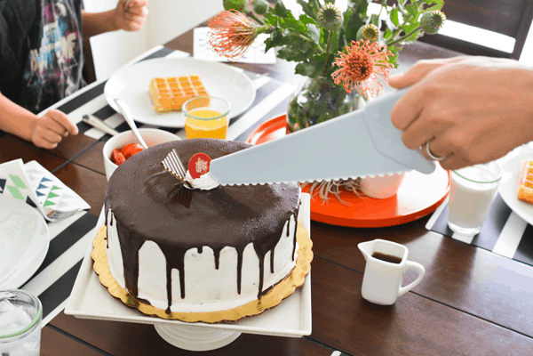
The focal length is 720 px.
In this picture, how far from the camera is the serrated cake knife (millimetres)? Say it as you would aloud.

Seven hundred eighty-seven millimetres.

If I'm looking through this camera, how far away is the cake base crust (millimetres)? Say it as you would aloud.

Eight hundred twenty-five millimetres.

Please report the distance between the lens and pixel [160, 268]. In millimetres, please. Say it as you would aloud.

Eight hundred nineteen millimetres.

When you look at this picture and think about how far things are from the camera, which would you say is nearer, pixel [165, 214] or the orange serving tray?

Pixel [165, 214].

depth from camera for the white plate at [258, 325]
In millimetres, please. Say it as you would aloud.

Eight hundred twenty-nine millimetres.

